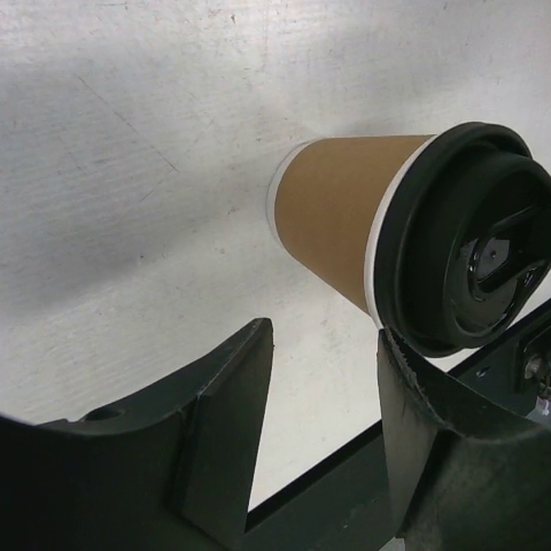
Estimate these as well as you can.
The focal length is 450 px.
1. Is the black lid at (476,177)'s center x pixel coordinate less than the tan-brown paper cup at (334,189)'s?
No
2. Seen from the camera, does reaching the tan-brown paper cup at (334,189) from its right put the hand between the black lid at (476,177) and the tan-brown paper cup at (334,189)?
Yes
